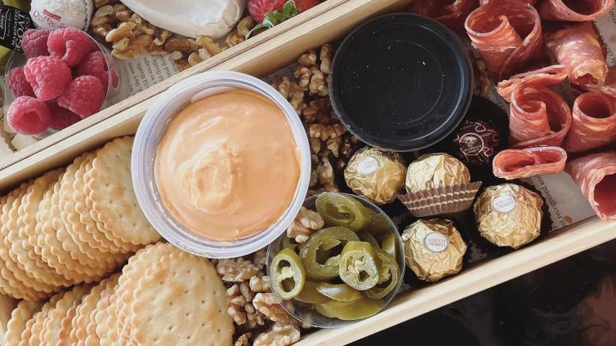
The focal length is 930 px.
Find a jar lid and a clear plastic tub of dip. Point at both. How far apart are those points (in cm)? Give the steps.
Jar lid: pixel (401, 82), depth ≈ 46.6 cm
Clear plastic tub of dip: pixel (221, 165), depth ≈ 44.1 cm
Gap in the image plane ≈ 9.8 cm
Depth gap = 46.6 − 44.1 = 2.5 cm
Total distance = √(gap in the image plane² + depth gap²) = √(9.8² + 2.5²) = 10.1 cm
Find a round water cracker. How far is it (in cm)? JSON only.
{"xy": [180, 317], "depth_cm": 46.4}
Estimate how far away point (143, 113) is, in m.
0.471
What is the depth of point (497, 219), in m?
0.446
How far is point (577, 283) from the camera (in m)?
0.522
